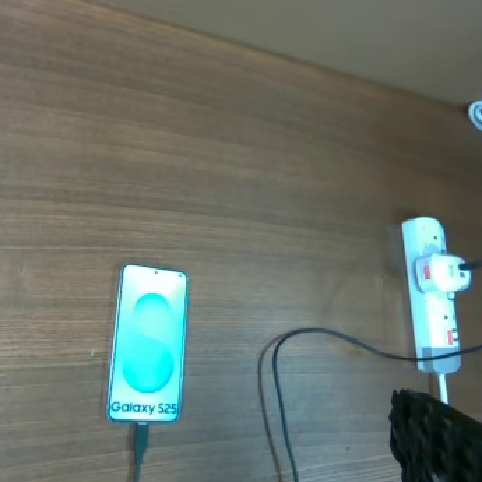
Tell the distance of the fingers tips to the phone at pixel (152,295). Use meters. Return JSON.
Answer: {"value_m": 0.354}
